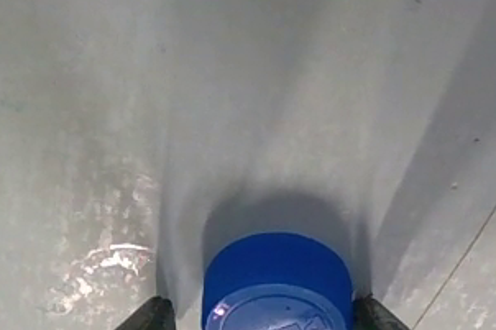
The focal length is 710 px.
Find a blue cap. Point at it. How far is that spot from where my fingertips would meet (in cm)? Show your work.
Where the fingertips would meet: pixel (260, 311), depth: about 14.9 cm
Blue cap: pixel (280, 286), depth: about 13.1 cm
Forward = object depth - fingertip depth = 13.1 - 14.9 = -1.8 cm
Right of the fingertips: about 0.4 cm
Down from the fingertips: about -0.7 cm
Straight-line distance = sqrt(forward^2 + right^2 + down^2) = sqrt((-1.8)^2 + 0.4^2 + (-0.7)^2) = 2.0 cm
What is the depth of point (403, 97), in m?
0.12
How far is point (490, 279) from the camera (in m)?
0.14
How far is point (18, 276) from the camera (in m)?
0.15
